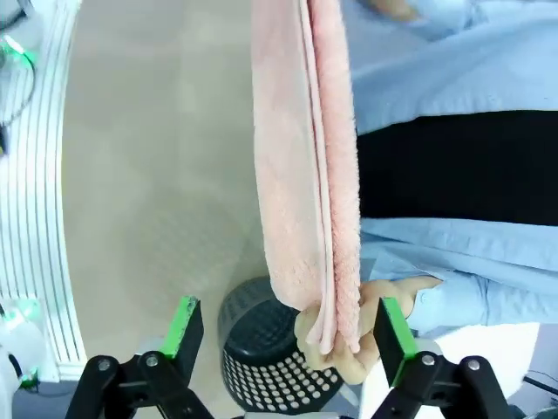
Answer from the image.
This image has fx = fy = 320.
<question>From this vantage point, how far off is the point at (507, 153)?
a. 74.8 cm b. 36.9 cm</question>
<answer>b.</answer>
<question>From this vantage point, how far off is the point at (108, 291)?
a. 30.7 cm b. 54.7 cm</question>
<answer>b.</answer>
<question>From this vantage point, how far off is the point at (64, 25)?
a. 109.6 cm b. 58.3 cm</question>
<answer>b.</answer>
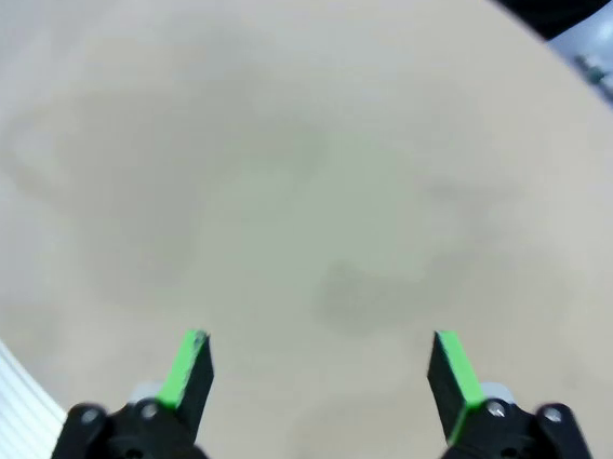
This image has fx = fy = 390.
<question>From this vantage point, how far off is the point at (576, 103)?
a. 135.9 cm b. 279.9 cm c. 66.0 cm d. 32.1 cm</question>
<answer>d.</answer>
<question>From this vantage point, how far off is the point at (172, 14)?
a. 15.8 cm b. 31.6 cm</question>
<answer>b.</answer>
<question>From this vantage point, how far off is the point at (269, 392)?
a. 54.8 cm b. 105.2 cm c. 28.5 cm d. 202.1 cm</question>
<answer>c.</answer>
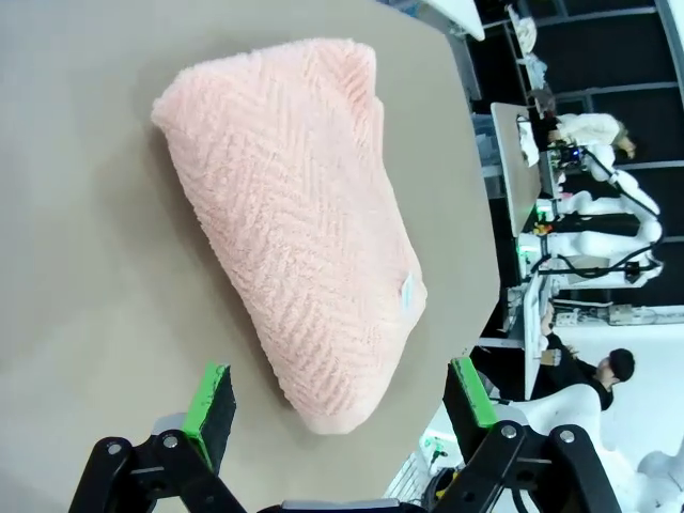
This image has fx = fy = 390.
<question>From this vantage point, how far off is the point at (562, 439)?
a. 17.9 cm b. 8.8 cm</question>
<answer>b.</answer>
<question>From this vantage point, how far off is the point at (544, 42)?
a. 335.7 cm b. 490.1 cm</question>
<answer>a.</answer>
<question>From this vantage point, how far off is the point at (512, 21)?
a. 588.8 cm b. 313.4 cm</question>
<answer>b.</answer>
